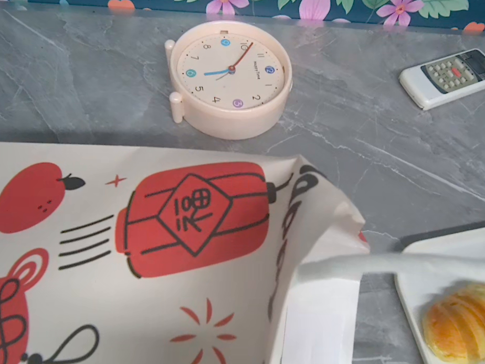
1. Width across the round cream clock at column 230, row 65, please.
4.8in
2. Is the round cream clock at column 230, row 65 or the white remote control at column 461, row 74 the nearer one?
The round cream clock
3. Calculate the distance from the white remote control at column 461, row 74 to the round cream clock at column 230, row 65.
11.2in
